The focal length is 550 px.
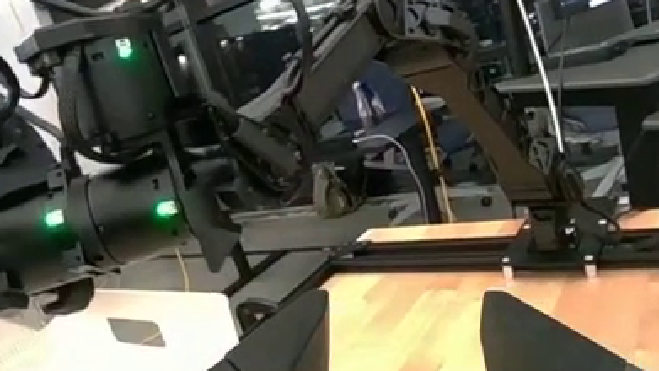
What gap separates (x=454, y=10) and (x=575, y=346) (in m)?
0.467

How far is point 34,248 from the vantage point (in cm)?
28.2

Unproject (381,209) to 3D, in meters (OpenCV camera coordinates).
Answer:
(0.293, 0.140, 3.040)

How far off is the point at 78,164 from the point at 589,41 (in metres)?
1.236

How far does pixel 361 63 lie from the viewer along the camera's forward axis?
0.427m

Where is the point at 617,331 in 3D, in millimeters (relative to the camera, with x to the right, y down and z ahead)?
(296, 150, 539)

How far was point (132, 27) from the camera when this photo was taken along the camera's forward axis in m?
0.277

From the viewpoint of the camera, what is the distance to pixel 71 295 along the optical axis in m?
0.322

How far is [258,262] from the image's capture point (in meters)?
3.048

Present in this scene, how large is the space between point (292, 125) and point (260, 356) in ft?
0.945

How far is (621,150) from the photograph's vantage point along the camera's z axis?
1027 millimetres

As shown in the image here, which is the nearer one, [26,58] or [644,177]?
[26,58]

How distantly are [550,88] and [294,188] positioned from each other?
2.966ft

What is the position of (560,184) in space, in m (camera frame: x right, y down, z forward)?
(0.290, -0.001, 0.674)

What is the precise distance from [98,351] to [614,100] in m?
0.936

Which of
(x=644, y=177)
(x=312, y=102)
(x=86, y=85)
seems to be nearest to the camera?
(x=86, y=85)

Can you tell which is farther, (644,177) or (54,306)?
(644,177)

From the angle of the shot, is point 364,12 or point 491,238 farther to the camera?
point 491,238

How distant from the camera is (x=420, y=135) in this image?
2250 millimetres

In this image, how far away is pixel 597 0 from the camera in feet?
3.838

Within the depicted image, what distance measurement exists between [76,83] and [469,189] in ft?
8.732

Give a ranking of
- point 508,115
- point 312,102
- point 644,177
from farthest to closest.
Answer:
point 644,177, point 508,115, point 312,102

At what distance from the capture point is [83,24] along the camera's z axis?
273 mm
